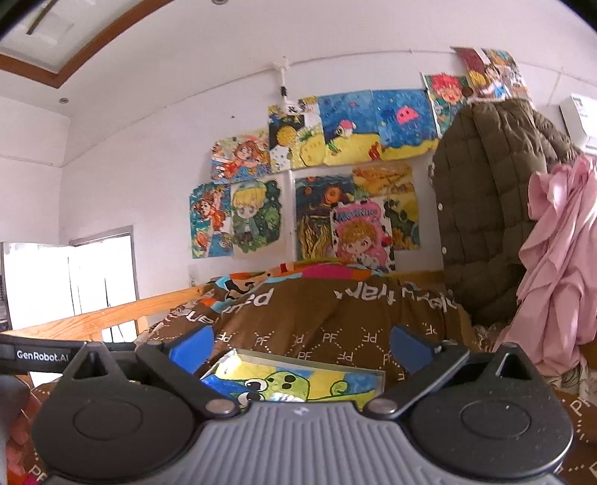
Which object has the greater depth, the spot at pixel (321, 203) or the spot at pixel (109, 424)?
=> spot at pixel (321, 203)
Which one is more distant from the lens: the spot at pixel (455, 187) or the spot at pixel (232, 38)?
=> spot at pixel (232, 38)
Of the spot at pixel (91, 232) and the spot at pixel (143, 303), which sits deeper in the scene?
=> spot at pixel (91, 232)
I'd like to know the distance between the spot at pixel (109, 424) and the spot at pixel (455, 187). Answer in m. Just the number.
=> 0.872
Depth to the spot at pixel (520, 364), please. Answer in m. Just the number.
=> 0.062
How far is the spot at pixel (321, 203) from the spot at pixel (143, 303) in m? Just the number.
=> 0.796
Find the real distance, not the image one, between the spot at pixel (520, 364) and the spot at pixel (91, 232). Answer in m. Just the number.
=> 2.261
